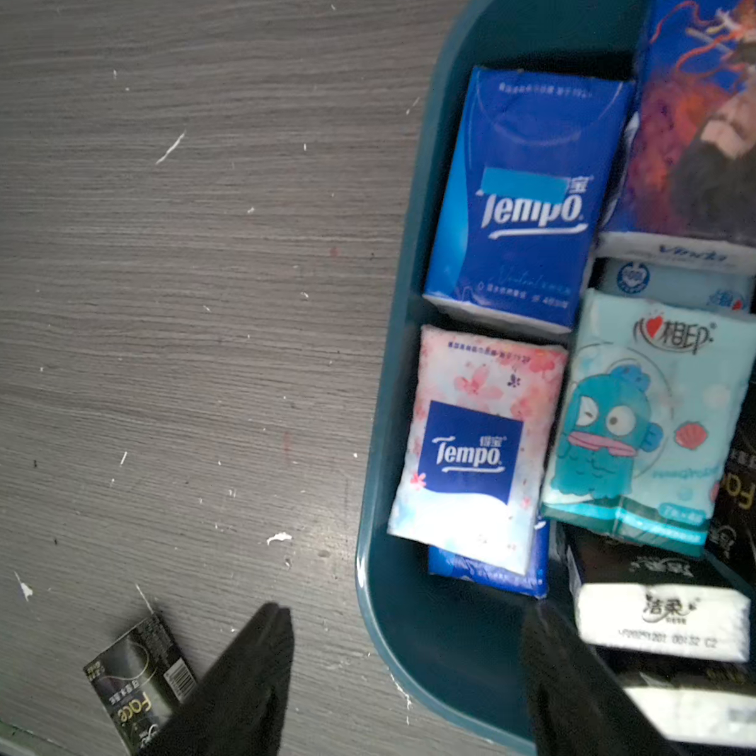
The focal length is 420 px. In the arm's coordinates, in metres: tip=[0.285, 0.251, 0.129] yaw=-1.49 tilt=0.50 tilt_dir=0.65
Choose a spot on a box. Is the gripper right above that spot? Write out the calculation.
Box: pixel (453, 641)
Where the gripper would land: (463, 528)
Offset right in the image ~ -0.007 m
Offset up in the image ~ -0.055 m
Image right, in the arm's axes = (cos(yaw), sin(yaw)) = (cos(-1.49), sin(-1.49)) = (0.081, -0.997)
Image up, in the arm's axes = (-sin(yaw), cos(yaw)) = (0.997, 0.081)
Move = offset right * image right + offset up * image up = -0.007 * (0.081, -0.997) + (-0.055) * (0.997, 0.081) = (-0.055, 0.003) m
New position = tip + move = (0.285, 0.251) + (-0.055, 0.003) = (0.230, 0.254) m
Length of the move = sqrt((-0.055)**2 + 0.003**2) = 0.055 m
Lined up (within 0.02 m)? 0.055 >= 0.02, so no
